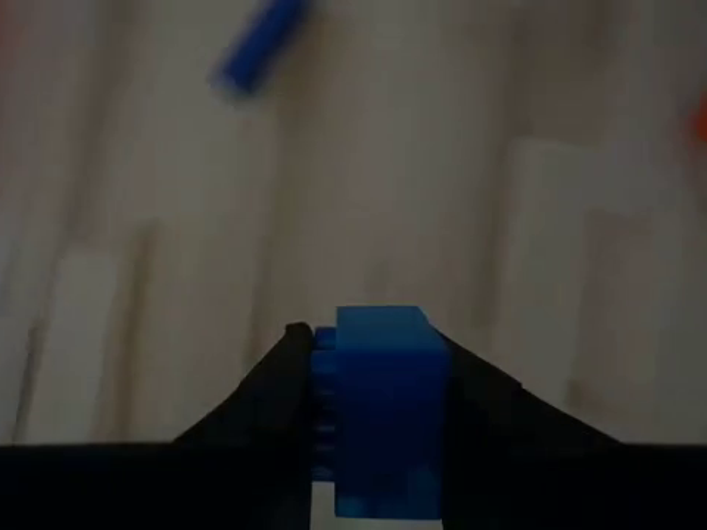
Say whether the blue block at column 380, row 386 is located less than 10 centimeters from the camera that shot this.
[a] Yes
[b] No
[a] Yes
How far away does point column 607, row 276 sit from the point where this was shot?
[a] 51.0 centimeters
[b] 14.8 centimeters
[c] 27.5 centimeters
[c] 27.5 centimeters
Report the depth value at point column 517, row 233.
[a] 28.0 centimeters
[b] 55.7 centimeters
[a] 28.0 centimeters
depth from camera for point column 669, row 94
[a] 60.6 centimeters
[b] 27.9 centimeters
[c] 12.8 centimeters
[b] 27.9 centimeters
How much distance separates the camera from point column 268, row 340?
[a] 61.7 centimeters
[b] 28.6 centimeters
[b] 28.6 centimeters
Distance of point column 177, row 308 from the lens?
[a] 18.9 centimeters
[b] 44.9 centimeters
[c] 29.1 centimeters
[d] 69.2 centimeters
[c] 29.1 centimeters
